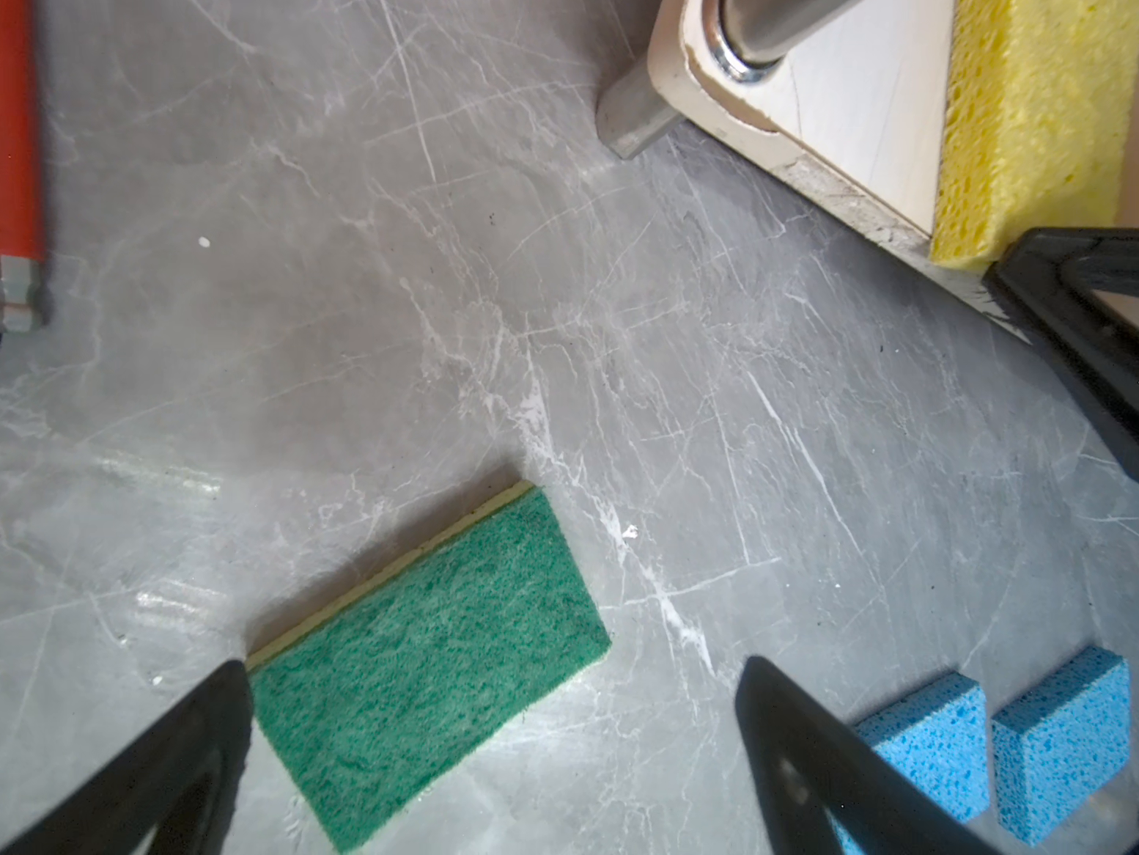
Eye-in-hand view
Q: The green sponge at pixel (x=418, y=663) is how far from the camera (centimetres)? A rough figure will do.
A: The camera is 17 cm from the green sponge at pixel (x=418, y=663).
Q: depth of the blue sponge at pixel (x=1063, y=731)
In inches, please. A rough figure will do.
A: The blue sponge at pixel (x=1063, y=731) sits about 12 in away.
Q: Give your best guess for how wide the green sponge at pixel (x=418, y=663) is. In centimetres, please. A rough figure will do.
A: I'd put it at 7 cm.
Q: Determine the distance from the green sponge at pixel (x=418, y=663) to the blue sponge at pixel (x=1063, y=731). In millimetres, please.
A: Approximately 430 mm.
